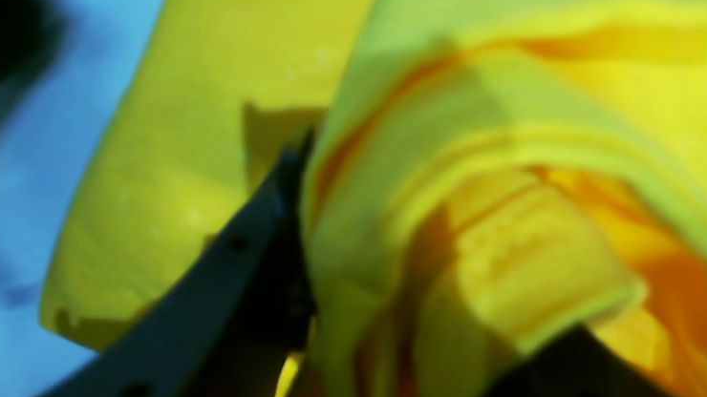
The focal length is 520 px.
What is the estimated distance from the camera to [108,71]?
18.0 cm

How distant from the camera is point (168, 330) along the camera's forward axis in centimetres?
6.8

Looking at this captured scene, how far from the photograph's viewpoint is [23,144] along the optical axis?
0.19 meters

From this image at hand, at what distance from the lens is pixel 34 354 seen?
0.20 meters

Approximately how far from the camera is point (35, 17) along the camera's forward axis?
17.8 centimetres

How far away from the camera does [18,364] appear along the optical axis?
207 mm

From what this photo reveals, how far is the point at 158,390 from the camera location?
0.191 feet

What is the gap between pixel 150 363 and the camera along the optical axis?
63mm
